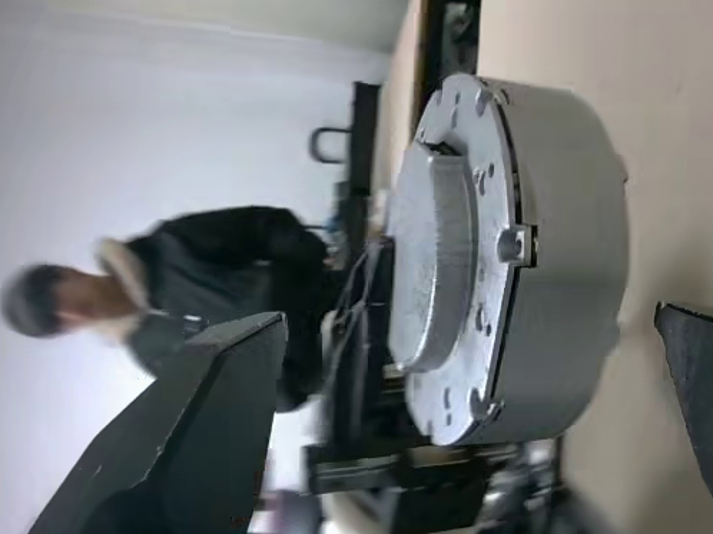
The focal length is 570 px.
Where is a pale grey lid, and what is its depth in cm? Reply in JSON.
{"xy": [443, 281], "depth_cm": 11.2}
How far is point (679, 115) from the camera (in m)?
0.23
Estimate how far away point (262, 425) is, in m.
0.09
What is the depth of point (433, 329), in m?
0.12
